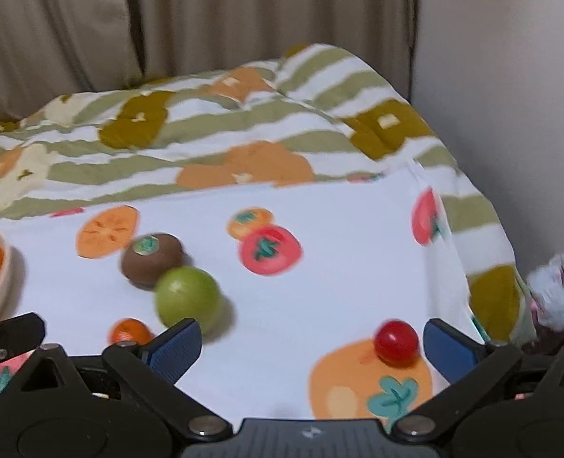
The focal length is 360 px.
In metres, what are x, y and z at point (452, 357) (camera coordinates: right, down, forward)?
(0.055, 0.042, 0.102)

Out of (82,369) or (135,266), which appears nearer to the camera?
(82,369)

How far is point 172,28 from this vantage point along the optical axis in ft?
3.81

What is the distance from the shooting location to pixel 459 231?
20.85 inches

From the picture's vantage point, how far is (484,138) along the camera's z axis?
86.5cm

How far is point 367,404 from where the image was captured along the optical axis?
0.22 meters

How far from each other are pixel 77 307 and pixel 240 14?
122.3 centimetres

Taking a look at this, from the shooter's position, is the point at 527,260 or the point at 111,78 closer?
the point at 527,260

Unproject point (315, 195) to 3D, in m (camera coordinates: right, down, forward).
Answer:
(0.037, -0.037, 0.390)

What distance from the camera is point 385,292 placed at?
29.0 cm

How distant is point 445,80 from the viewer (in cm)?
102.3

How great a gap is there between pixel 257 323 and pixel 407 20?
1299 millimetres

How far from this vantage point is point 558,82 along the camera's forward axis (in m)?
0.52

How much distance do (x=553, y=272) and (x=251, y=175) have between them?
66.5cm

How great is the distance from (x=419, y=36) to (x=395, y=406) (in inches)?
52.45

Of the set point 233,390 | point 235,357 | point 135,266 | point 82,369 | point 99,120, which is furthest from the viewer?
point 99,120

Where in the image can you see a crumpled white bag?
(558,291)

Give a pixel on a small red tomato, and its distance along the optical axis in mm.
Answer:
(396, 342), 231 mm

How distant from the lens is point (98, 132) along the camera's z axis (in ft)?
3.14
